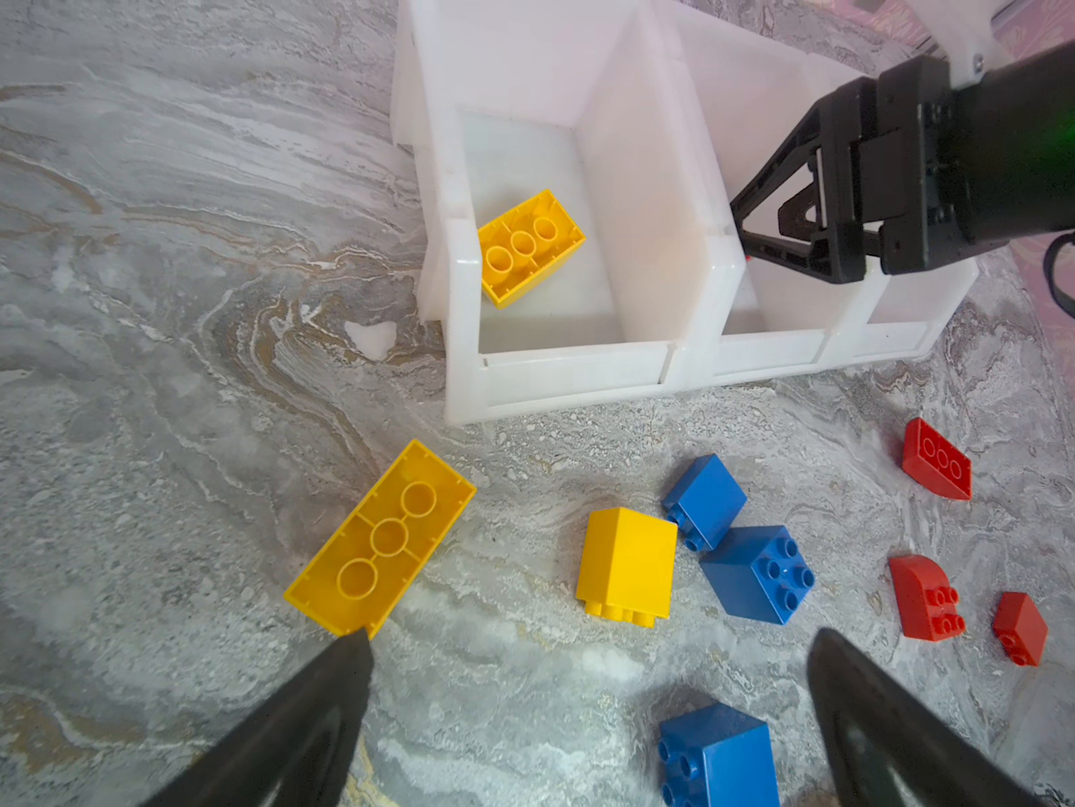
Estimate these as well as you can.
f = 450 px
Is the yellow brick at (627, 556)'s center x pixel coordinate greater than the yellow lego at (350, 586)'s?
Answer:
yes
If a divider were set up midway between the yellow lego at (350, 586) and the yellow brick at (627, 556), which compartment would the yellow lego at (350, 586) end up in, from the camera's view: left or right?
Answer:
left
